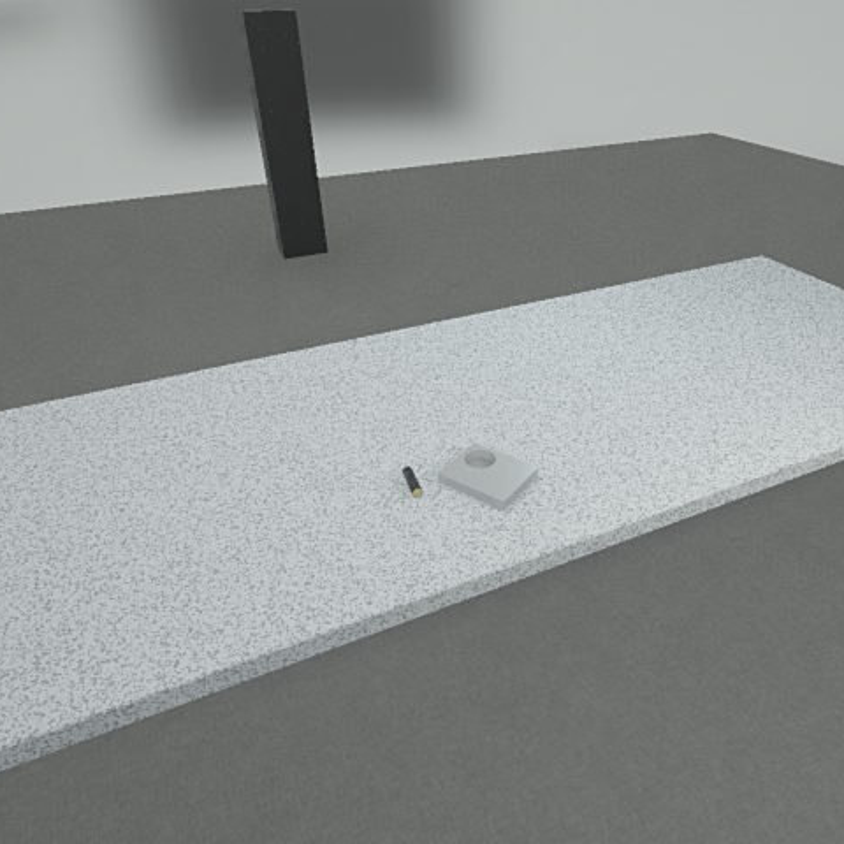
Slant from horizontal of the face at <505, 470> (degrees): 1
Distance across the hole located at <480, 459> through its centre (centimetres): 4.2
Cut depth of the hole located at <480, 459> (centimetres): 1.3
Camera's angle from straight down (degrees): 57
